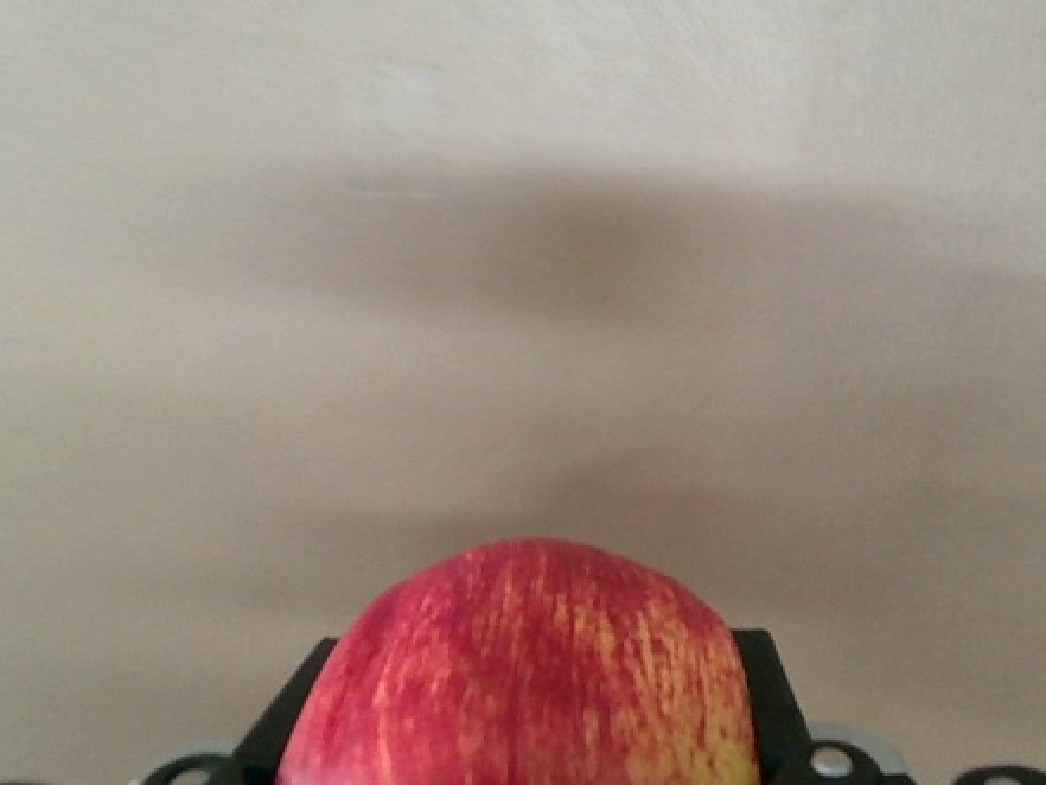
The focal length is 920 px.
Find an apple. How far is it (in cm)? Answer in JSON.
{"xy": [530, 719], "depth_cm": 10.4}
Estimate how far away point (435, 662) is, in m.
0.11
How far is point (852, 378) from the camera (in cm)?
22.5
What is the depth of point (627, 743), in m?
0.10
